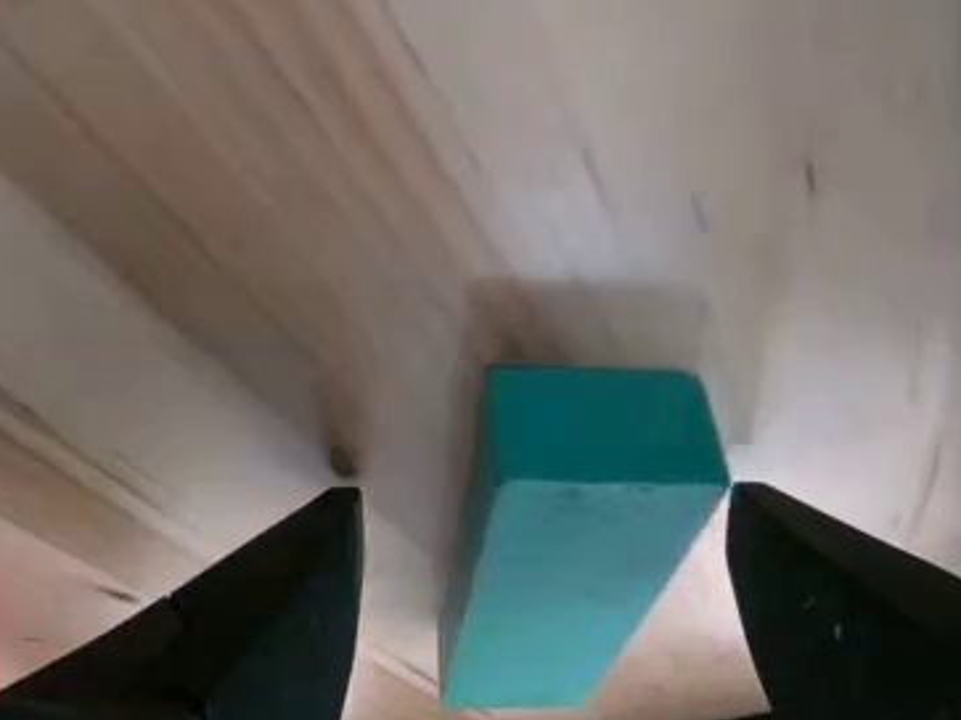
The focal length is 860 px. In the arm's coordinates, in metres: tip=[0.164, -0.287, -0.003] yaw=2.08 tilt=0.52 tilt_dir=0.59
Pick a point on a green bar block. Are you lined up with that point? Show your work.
Green bar block: at (578, 525)
Spot straight below the gripper: (557, 518)
Offset right in the image: about 0.000 m
Offset up in the image: about 0.016 m
Image right, in the arm's axes = (cos(yaw), sin(yaw)) = (cos(2.08), sin(2.08)) = (-0.487, 0.873)
Image up, in the arm's axes = (-sin(yaw), cos(yaw)) = (-0.873, -0.487)
Move = offset right * image right + offset up * image up = 0.000 * (-0.487, 0.873) + 0.016 * (-0.873, -0.487) = (-0.014, -0.008) m
Goal = tip + move = (0.164, -0.287) + (-0.014, -0.008) = (0.150, -0.295) m
Length of the move = sqrt((-0.014)^2 + (-0.008)^2) = 0.016 m
Lined up (within 0.02 m)? 0.016 < 0.02, so yes
